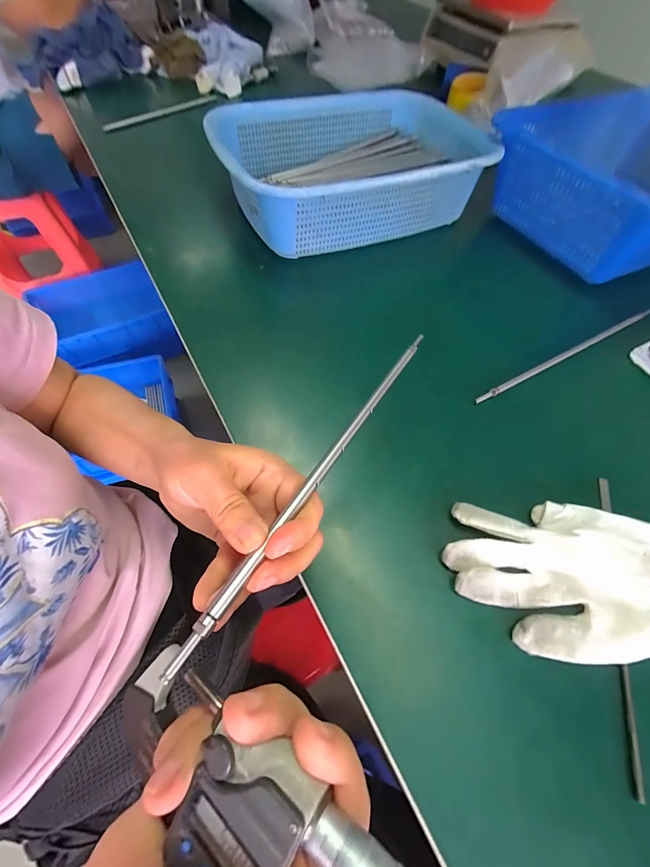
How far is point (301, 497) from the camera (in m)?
0.206
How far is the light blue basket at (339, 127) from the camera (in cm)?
46.2
